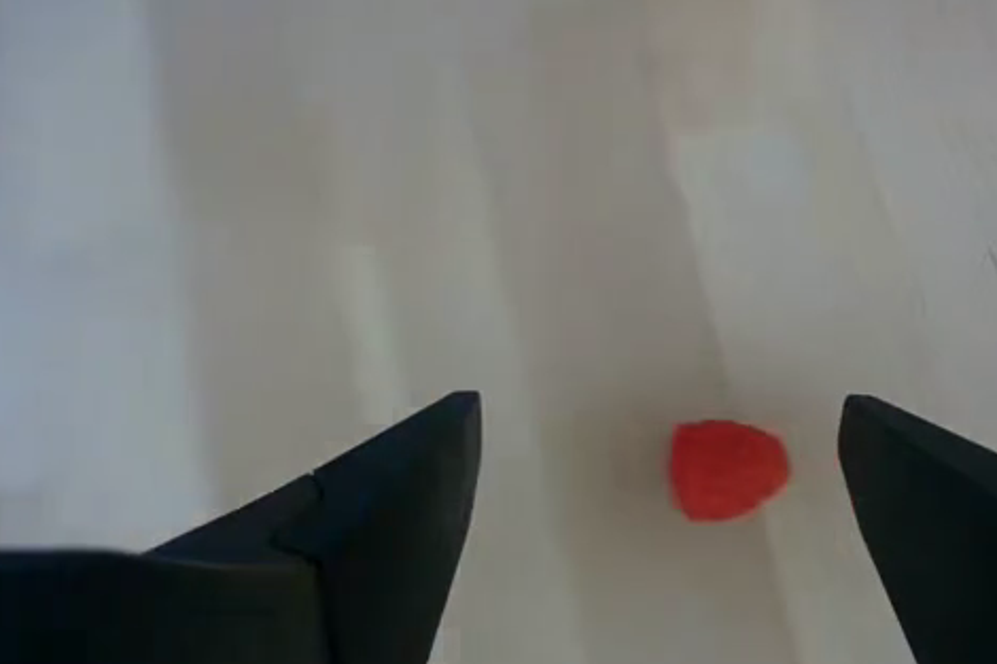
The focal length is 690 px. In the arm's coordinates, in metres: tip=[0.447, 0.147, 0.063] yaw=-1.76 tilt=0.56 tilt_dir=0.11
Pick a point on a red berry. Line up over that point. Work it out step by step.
Red berry: pixel (726, 469)
Going straight down, the gripper lands at: (689, 427)
Offset right in the picture ≈ 0.008 m
Offset up in the picture ≈ -0.010 m
Picture right, in the arm's axes = (cos(yaw), sin(yaw)) = (cos(-1.76), sin(-1.76)) = (-0.188, -0.982)
Picture up, in the arm's axes = (-sin(yaw), cos(yaw)) = (0.982, -0.188)
Move = offset right × picture right + offset up × picture up = 0.008 × (-0.188, -0.982) + (-0.010) × (0.982, -0.188) = (-0.011, -0.006) m
Target = tip + move = (0.447, 0.147) + (-0.011, -0.006) = (0.436, 0.141) m
Length of the move = √((-0.011)² + (-0.006)²) = 0.013 m
Lined up before the move (within 0.02 m)? 0.013 < 0.02, so yes
